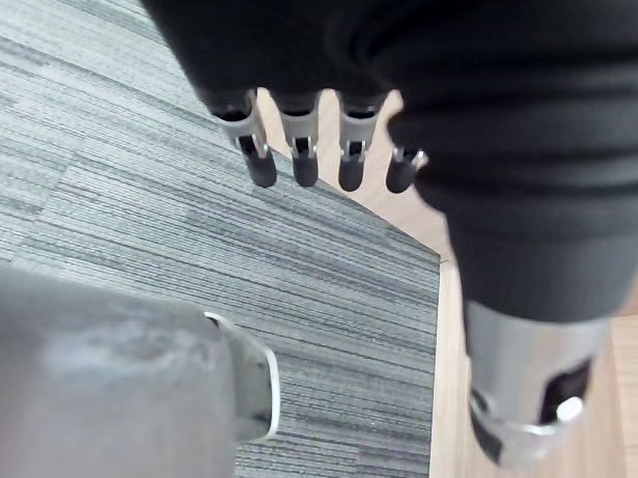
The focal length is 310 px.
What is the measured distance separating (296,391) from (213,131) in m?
0.405

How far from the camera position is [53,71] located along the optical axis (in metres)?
0.440

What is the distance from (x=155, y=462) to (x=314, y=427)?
0.388 m

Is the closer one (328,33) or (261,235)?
(328,33)

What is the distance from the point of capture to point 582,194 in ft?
0.114

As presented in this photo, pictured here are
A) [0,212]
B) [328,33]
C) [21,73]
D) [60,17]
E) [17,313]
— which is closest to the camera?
[328,33]

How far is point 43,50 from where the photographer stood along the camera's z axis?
1.456ft

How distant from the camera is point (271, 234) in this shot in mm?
472

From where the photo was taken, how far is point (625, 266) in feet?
0.121

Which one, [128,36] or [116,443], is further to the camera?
[128,36]

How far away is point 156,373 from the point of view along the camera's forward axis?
8.1cm

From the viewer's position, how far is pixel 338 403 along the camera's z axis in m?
0.428

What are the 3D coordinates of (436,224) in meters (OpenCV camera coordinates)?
(0.169, -0.021, 0.450)

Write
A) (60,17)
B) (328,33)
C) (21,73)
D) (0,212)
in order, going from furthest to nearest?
(60,17)
(21,73)
(0,212)
(328,33)

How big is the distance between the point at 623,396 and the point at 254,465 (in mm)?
495

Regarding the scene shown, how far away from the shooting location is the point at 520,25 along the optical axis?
34 mm

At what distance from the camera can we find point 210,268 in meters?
0.426

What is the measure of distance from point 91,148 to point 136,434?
1.527 feet

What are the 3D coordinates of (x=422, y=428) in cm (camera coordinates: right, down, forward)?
(15.6, 28.6, 46.1)

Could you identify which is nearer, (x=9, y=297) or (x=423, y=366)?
(x=9, y=297)

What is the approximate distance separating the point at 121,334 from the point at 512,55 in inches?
3.82

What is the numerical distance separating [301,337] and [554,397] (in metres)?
0.415

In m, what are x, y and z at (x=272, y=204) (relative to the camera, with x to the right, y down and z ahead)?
(-0.073, -0.053, 0.490)
